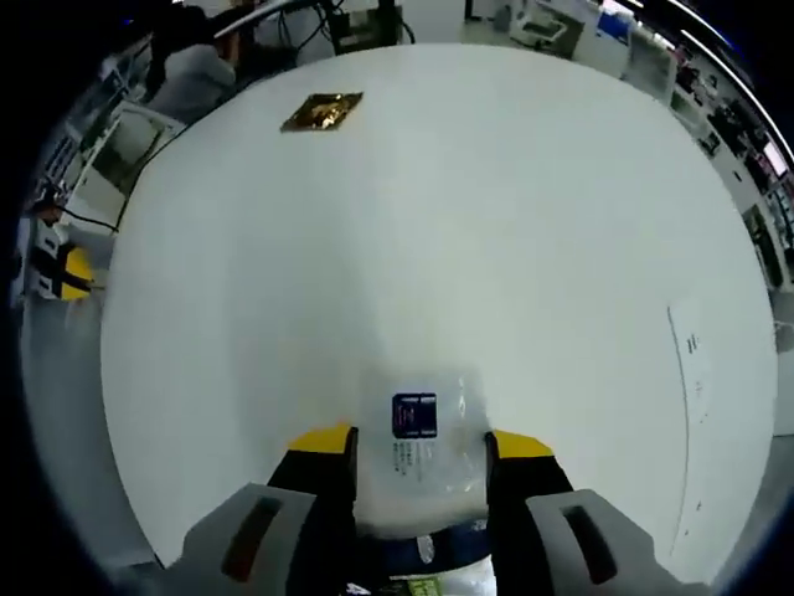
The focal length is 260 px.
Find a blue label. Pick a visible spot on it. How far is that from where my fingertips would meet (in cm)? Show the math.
Where the fingertips would meet: pixel (436, 418), depth: about 12.8 cm
Blue label: pixel (414, 419), depth: about 11.8 cm
Ahead = object depth - fingertip depth = 11.8 - 12.8 = -1.0 cm
Right of the fingertips: about -1.1 cm
Down from the fingertips: about -0.4 cm
Distance = sqrt(ahead^2 + right^2 + down^2) = sqrt((-1.0)^2 + (-1.1)^2 + (-0.4)^2) = 1.5 cm
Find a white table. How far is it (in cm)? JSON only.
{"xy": [496, 224], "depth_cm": 14.5}
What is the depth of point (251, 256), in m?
0.142
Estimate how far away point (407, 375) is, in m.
0.125
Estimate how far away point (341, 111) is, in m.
0.173
